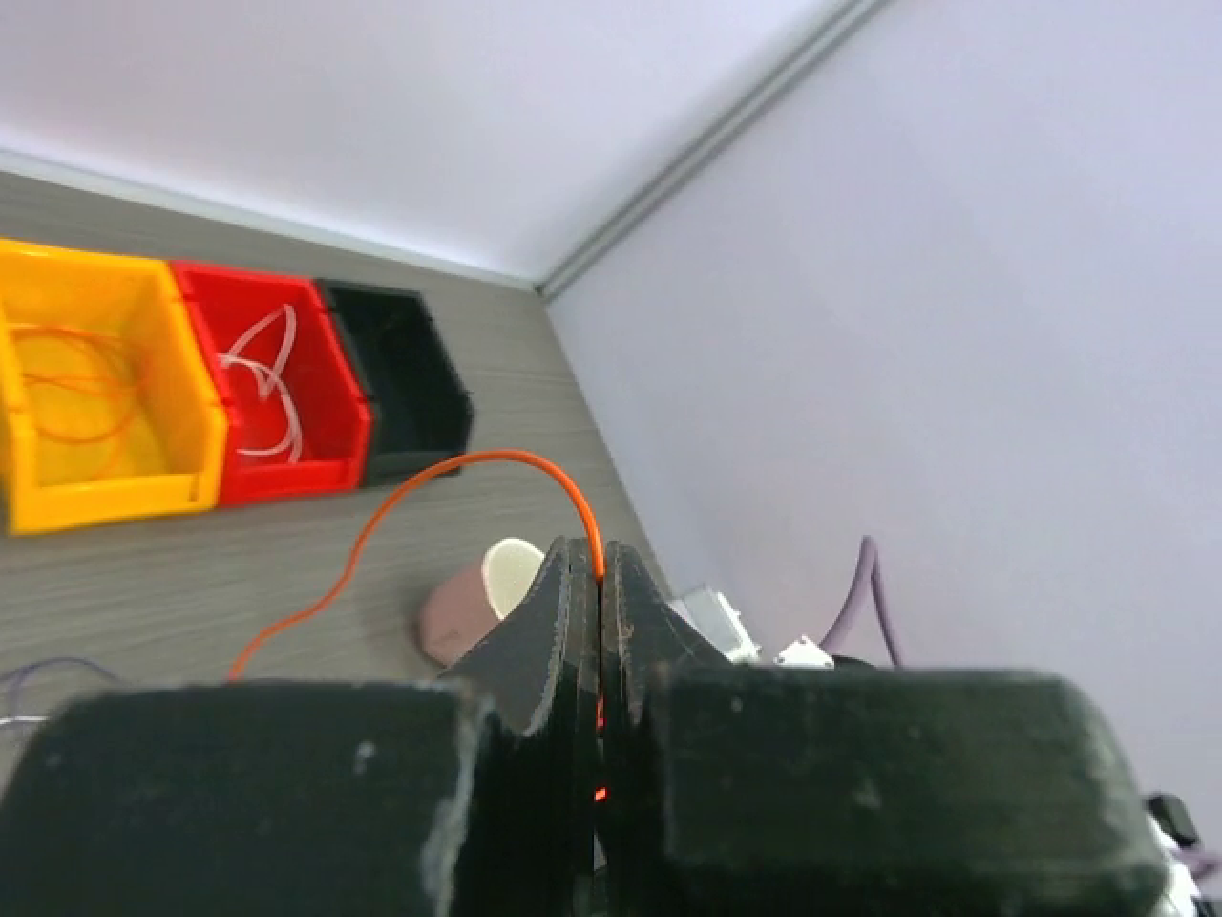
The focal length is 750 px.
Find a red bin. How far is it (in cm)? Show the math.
Pixel: (273, 354)
Edge pixels: (257, 274), (301, 495)
Size in pixels = sqrt((301 - 257)^2 + (495 - 274)^2) = 225 px
True size: about 17.9 cm
Depth = focal length * true size / size in pixels = 750 * 17.9 / 225 = 59.7 cm
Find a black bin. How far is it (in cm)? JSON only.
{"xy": [405, 371], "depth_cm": 74.3}
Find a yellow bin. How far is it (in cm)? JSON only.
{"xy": [111, 430], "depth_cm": 52.9}
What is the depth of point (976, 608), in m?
0.773
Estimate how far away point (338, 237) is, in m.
0.818
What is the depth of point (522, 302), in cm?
101.3
